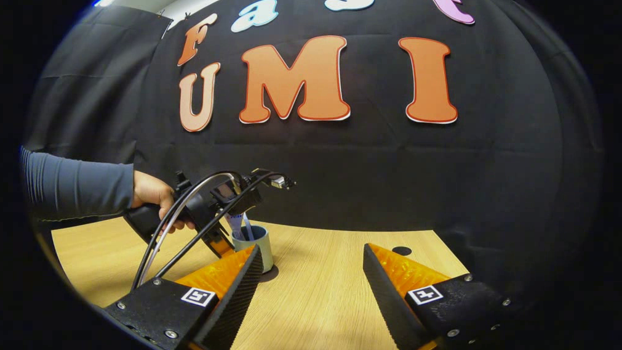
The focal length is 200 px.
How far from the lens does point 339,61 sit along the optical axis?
0.451 metres

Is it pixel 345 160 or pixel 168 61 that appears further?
pixel 168 61

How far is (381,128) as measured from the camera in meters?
0.471

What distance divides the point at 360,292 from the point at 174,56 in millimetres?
1271

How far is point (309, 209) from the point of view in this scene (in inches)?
24.11

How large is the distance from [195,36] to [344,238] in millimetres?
1171

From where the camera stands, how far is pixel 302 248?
0.489 metres

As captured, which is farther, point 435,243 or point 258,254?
point 435,243

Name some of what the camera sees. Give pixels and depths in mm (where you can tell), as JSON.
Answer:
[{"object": "cup", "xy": [266, 251], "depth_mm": 366}, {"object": "grey sleeve", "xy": [77, 188]}, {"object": "table", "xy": [315, 305], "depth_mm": 267}]

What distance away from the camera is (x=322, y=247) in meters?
0.495

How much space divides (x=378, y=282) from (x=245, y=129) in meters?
0.618

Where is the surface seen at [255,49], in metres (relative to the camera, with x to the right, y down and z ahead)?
(-0.187, -0.472, 0.517)

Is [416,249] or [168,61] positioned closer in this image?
[416,249]

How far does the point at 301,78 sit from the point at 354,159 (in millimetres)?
298

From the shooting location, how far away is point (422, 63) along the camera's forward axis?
1.236 feet

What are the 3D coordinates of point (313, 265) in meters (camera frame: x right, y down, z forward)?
(0.006, 0.234, 0.408)

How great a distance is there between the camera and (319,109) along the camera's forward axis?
508 mm

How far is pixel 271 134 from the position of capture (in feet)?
1.913
